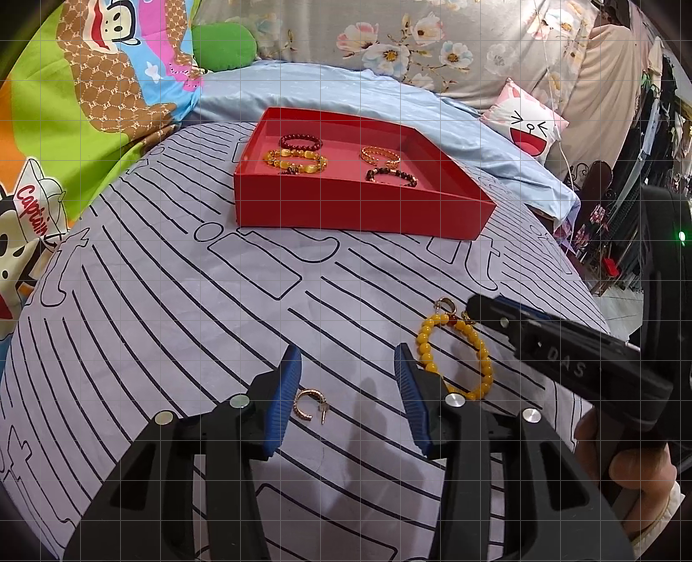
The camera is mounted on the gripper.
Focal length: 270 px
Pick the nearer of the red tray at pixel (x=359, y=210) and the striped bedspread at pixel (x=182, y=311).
striped bedspread
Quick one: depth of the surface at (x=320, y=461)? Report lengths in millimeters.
110
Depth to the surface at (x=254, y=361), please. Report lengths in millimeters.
140
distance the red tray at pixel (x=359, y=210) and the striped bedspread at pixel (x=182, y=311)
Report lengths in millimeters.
155
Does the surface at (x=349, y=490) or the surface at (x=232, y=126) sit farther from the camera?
surface at (x=232, y=126)
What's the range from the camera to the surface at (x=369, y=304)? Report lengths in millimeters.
183
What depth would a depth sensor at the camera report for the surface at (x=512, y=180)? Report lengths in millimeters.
581
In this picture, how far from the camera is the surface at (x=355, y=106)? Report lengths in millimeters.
472
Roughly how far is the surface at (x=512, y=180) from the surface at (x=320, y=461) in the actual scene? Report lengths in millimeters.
752
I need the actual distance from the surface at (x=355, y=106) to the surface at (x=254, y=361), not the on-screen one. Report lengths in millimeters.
532
